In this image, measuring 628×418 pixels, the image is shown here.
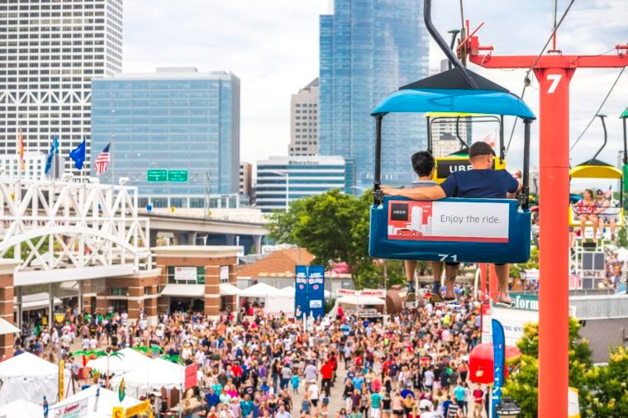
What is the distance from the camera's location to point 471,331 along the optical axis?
3675 cm

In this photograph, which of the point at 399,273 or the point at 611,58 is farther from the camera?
the point at 399,273

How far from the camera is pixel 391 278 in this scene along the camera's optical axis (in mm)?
66062

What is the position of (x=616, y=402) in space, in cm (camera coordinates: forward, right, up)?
(1819, 581, -372)

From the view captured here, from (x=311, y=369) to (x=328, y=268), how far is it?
3882cm

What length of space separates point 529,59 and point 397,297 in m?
42.5

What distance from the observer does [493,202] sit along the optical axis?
764 cm

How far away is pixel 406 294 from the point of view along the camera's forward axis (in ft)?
27.0

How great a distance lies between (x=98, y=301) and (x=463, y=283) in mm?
34377

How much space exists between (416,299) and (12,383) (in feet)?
59.3

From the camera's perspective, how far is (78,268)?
167ft

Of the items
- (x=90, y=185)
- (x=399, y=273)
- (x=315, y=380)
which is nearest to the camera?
(x=315, y=380)

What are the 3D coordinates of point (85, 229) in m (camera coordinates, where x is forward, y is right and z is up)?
(51.34, -12.38, -1.10)

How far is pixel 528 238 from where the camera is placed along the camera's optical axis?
7.73 metres

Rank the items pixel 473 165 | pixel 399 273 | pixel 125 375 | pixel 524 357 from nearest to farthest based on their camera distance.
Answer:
pixel 473 165, pixel 524 357, pixel 125 375, pixel 399 273

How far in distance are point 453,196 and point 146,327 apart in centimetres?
3531

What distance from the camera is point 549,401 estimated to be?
888 cm

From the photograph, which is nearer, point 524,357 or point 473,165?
point 473,165

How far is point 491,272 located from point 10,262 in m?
27.5

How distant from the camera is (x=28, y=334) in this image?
4238 centimetres

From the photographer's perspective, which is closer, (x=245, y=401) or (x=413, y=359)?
(x=245, y=401)

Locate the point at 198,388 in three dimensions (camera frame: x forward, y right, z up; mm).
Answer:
(27578, -3356, -5232)

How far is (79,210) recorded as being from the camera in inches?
2076
